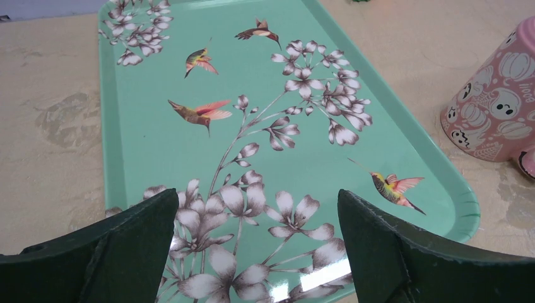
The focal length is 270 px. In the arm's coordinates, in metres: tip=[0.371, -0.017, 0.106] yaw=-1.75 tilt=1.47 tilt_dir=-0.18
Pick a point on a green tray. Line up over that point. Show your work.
Green tray: pixel (268, 164)
Spot straight below the gripper: (258, 247)
Gap right in the image ≈ 0.008 m
Gap up in the image ≈ 0.078 m
Image right, in the arm's axes = (cos(yaw), sin(yaw)) = (cos(-1.75), sin(-1.75)) = (-0.178, -0.984)
Image up, in the arm's axes = (-sin(yaw), cos(yaw)) = (0.984, -0.178)
Move = gap right * image right + gap up * image up = 0.008 * (-0.178, -0.984) + 0.078 * (0.984, -0.178) = (0.075, -0.022) m
Goal = tip + move = (0.371, -0.017) + (0.075, -0.022) = (0.446, -0.039) m
Length of the move = sqrt(0.075^2 + (-0.022)^2) = 0.078 m
Lined up to begin with (within 0.02 m)? 0.078 >= 0.02, so no
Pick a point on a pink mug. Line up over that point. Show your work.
Pink mug: pixel (487, 116)
Spot straight below the gripper: (258, 247)
Gap right in the image ≈ 0.217 m
Gap up in the image ≈ 0.110 m
Image right, in the arm's axes = (cos(yaw), sin(yaw)) = (cos(-1.75), sin(-1.75)) = (-0.178, -0.984)
Image up, in the arm's axes = (-sin(yaw), cos(yaw)) = (0.984, -0.178)
Move = gap right * image right + gap up * image up = 0.217 * (-0.178, -0.984) + 0.110 * (0.984, -0.178) = (0.070, -0.233) m
Goal = tip + move = (0.371, -0.017) + (0.070, -0.233) = (0.441, -0.250) m
Length of the move = sqrt(0.070^2 + (-0.233)^2) = 0.243 m
Lined up to begin with (within 0.02 m)? 0.243 >= 0.02, so no
